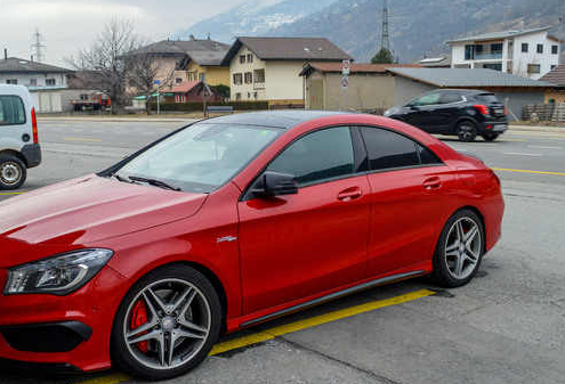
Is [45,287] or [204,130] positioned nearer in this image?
[45,287]

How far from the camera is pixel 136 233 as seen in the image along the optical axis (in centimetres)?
334

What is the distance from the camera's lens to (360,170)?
459 cm

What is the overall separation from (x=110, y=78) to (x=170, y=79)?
9986 millimetres

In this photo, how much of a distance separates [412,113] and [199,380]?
1901 centimetres

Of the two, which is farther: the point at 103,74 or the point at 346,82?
the point at 103,74

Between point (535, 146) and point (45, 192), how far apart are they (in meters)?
17.8

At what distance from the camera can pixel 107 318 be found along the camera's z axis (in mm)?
3229

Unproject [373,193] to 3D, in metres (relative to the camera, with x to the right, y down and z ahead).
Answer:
(0.68, 0.01, 4.54)

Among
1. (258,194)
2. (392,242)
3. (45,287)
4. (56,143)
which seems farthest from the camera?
(56,143)

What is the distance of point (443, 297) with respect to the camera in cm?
505

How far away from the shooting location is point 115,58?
230ft

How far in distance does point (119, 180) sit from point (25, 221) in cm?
97

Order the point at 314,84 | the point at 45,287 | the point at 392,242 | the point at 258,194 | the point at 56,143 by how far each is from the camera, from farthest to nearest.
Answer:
1. the point at 314,84
2. the point at 56,143
3. the point at 392,242
4. the point at 258,194
5. the point at 45,287

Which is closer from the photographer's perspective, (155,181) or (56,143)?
(155,181)

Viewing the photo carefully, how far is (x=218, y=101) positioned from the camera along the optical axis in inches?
2935

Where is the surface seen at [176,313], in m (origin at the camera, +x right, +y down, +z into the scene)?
(-0.62, 0.71, 3.52)

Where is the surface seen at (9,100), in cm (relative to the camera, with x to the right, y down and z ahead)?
(-519, -174, 1130)

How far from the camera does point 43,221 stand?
3.46m

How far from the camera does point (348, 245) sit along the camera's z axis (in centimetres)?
439

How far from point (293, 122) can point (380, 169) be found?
81cm

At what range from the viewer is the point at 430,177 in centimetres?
506

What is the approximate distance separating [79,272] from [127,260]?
257mm
